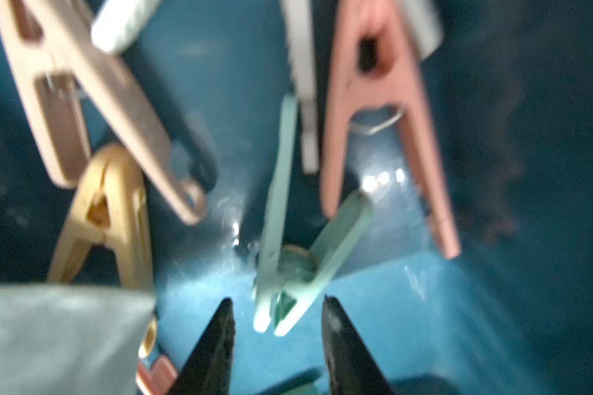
Query: How far ahead along the tool axis is the pink clothespin at (370, 14) from the TCP? Tell me briefly.
Result: Approx. 1.1 centimeters.
Query: Does the mint-green clothespin at (304, 272) lie on the left-hand or right-hand side of the gripper? Answer in a sentence.
Result: The answer is right.
Query: From the wrist cam's point of view, where is the pink clothespin at (370, 14) relative to the gripper's aim, horizontally and vertically? Answer in a sentence.
Result: 2.3 centimeters right and 8.7 centimeters up should do it.
Query: Would the jaws have to travel up or down in the wrist-cam image to be aimed directly at the mint-green clothespin at (304, 272)? Answer in a sentence.
Result: Camera frame says up.
Query: I need the approach-axis distance from the fingertips to the mint-green clothespin at (304, 272). Tell me briefly.
Result: 0.6 centimeters in the pointing direction.
